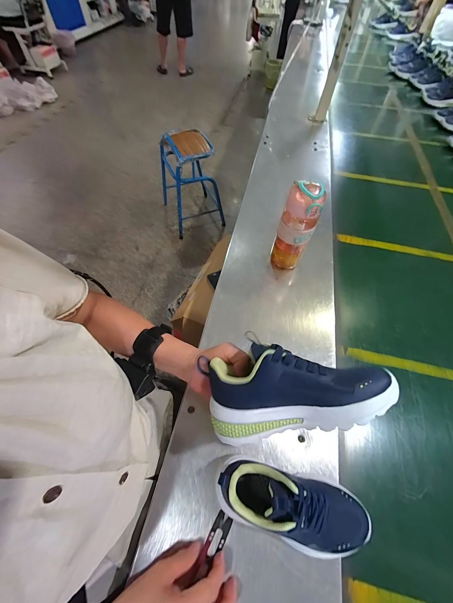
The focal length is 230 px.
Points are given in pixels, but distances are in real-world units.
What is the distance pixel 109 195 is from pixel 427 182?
5.809 feet

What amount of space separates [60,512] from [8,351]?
5.38 inches

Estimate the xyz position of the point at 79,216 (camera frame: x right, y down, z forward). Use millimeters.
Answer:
(-1016, -586, 1616)

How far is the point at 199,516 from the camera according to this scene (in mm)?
330

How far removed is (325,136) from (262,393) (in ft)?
3.38

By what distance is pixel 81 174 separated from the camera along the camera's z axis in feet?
6.06

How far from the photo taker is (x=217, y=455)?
14.46 inches

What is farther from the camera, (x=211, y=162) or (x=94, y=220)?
(x=211, y=162)

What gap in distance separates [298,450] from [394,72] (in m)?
2.05

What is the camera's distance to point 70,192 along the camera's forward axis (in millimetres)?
1747

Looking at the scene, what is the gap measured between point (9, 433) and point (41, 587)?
4.96 inches

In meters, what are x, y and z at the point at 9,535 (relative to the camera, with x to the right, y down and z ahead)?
(-0.150, 0.162, 0.161)

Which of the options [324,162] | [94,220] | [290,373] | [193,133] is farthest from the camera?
[94,220]

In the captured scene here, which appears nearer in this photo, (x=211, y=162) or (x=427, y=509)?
(x=427, y=509)

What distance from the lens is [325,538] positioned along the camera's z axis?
290mm

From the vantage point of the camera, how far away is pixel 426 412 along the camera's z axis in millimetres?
433

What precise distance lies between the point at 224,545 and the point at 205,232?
56.31 inches

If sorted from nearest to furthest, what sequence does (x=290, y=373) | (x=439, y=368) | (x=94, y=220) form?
(x=290, y=373) → (x=439, y=368) → (x=94, y=220)

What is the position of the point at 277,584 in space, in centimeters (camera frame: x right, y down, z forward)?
(6.7, 37.4, 30.8)

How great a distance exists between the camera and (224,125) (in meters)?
2.27

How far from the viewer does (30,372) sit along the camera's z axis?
18.5cm

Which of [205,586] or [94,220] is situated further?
[94,220]

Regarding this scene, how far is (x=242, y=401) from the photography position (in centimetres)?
25.7
